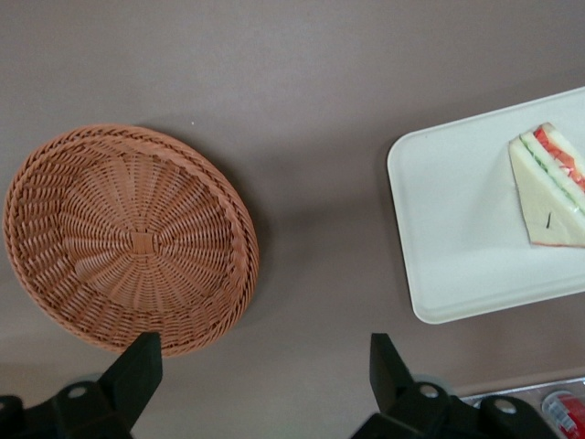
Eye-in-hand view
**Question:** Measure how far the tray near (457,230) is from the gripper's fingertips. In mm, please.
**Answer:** 367

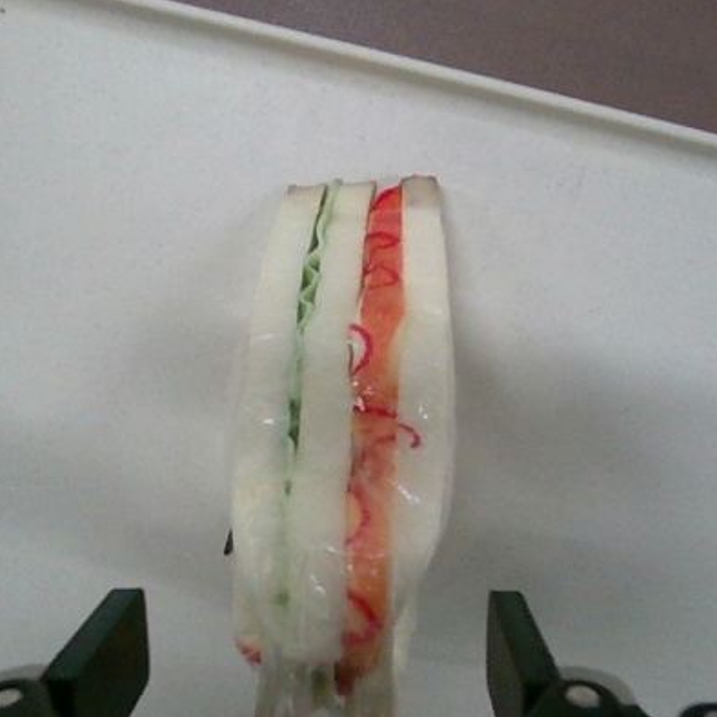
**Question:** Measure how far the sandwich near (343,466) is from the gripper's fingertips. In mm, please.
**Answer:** 35

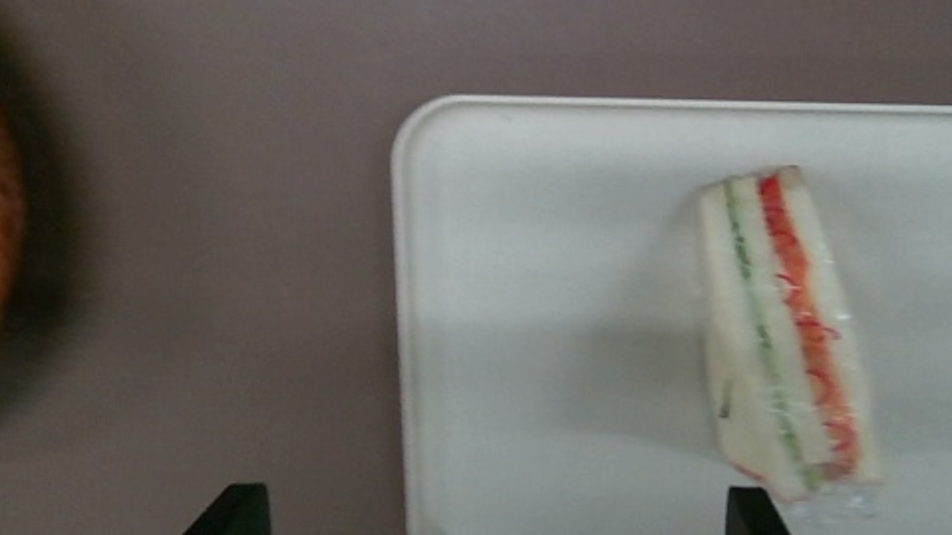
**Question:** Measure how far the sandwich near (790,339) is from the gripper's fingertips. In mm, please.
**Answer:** 189

